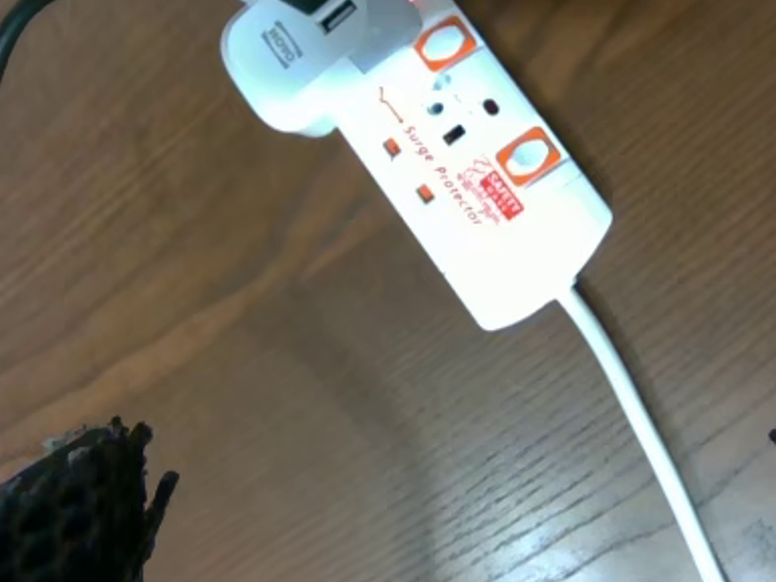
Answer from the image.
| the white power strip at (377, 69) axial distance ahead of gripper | 16.3 cm |
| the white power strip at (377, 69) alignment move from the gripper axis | left 2.5 cm; up 2.5 cm |
